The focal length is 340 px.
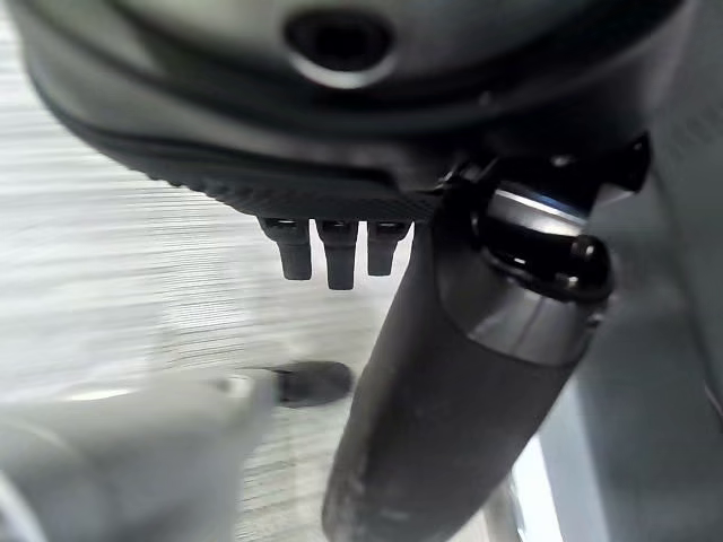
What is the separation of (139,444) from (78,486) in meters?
0.049

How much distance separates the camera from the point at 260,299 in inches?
22.14

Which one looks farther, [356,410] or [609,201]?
[356,410]

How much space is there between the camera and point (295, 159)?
5.6cm

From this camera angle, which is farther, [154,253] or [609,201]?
[154,253]

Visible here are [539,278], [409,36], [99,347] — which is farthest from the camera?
[99,347]

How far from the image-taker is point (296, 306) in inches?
22.45

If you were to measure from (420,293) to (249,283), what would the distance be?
0.543 metres

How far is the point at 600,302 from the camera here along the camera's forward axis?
0.060m

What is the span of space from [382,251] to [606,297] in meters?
0.086

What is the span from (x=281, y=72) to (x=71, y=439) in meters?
0.223

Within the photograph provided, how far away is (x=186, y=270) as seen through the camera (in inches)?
21.77

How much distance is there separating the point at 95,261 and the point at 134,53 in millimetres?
637

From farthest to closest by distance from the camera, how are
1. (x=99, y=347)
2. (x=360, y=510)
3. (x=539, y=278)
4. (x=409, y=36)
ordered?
(x=99, y=347) > (x=360, y=510) > (x=539, y=278) > (x=409, y=36)

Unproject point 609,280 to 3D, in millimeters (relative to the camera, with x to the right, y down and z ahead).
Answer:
(42, -1, 62)

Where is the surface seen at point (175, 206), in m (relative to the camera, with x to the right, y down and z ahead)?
(-0.338, -0.130, 0.571)

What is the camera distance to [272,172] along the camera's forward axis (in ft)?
0.197

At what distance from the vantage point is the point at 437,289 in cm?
6.5

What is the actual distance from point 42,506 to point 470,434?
19.2 cm

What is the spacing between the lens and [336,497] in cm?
9.9

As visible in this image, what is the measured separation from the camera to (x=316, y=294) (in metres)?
0.580

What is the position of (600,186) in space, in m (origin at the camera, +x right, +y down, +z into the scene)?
(0.040, -0.017, 0.061)

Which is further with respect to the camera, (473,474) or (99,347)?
(99,347)
